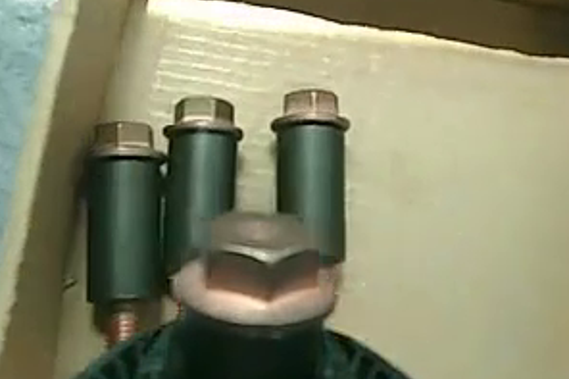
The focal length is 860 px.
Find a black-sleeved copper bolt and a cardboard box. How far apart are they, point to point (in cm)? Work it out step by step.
Black-sleeved copper bolt: pixel (125, 162), depth: about 21.1 cm
Cardboard box: pixel (523, 56), depth: about 24.9 cm
Difference across the image: about 11.1 cm
Depth difference = 24.9 - 21.1 = 3.8 cm
Distance = sqrt(difference across the image^2 + depth difference^2) = sqrt(11.1^2 + 3.8^2) = 11.7 cm
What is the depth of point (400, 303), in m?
0.230
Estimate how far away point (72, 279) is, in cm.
21.8
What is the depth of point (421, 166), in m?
0.239
